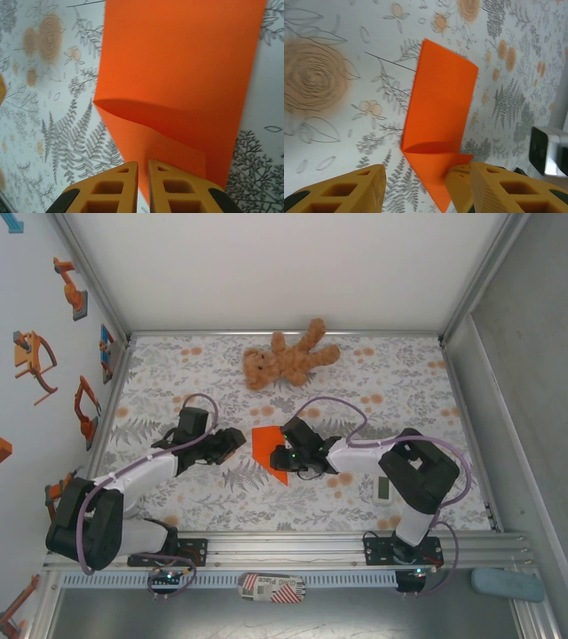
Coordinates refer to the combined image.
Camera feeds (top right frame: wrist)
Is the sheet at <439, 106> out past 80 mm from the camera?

yes

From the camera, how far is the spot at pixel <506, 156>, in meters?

about 0.373 m

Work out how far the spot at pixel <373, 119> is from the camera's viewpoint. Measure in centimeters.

about 13.6 cm

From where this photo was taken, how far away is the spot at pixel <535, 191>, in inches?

about 2.5 in

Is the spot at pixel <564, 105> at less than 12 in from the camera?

no

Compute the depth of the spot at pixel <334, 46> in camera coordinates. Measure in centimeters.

about 10.8 cm

